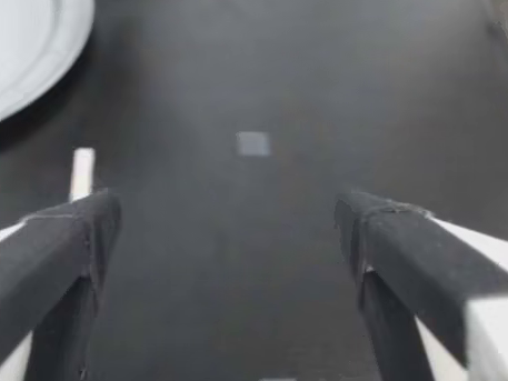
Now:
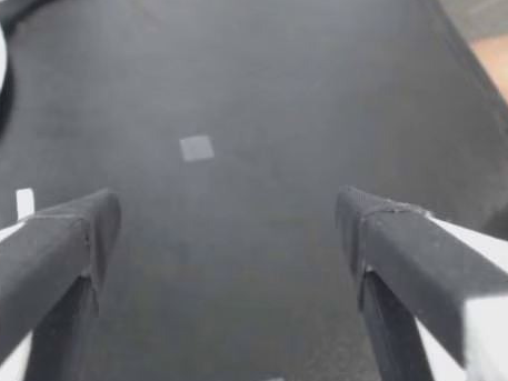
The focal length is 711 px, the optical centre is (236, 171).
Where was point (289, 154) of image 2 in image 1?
[340, 170]
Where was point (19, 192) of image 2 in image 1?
[81, 152]
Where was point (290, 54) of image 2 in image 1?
[358, 74]
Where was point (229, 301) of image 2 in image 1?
[258, 297]
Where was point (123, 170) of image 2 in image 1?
[182, 151]
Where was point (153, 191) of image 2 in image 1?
[206, 177]
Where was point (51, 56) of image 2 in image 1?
[133, 27]
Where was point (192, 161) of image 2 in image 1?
[246, 156]
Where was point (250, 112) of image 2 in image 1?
[310, 122]
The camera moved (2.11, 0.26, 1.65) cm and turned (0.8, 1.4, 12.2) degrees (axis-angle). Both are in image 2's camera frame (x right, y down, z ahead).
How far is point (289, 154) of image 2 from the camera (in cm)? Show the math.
In image 1: (340, 170)
Lens distortion: small
Without the rotation = (340, 170) rotated by (-0.8, -1.4, -12.2) degrees = (321, 160)
Parallax in x = 321 − 289 = 32 px
Pixels from centre = 321 − 236 = 85 px
Depth = (focal length × move right − pixels from centre × move ahead) ÷ parallax = (711 × 2.11 − 85 × 1.65) ÷ 32 = (1500.21 − 140.25) ÷ 32 = 1359.96 ÷ 32 = 42.5 cm
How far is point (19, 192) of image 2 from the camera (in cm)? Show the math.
In image 1: (81, 152)
Lens distortion: small
Without the rotation = (81, 152) rotated by (-0.8, -1.4, -12.2) degrees = (63, 197)
Parallax in x = 63 − 19 = 44 px
Pixels from centre = 63 − 236 = -173 px
Depth = (focal length × move right − pixels from centre × move ahead) ÷ parallax = (711 × 2.11 − (-173) × 1.65) ÷ 44 = (1500.21 − (-285.45)) ÷ 44 = 1785.66 ÷ 44 = 40.6 cm
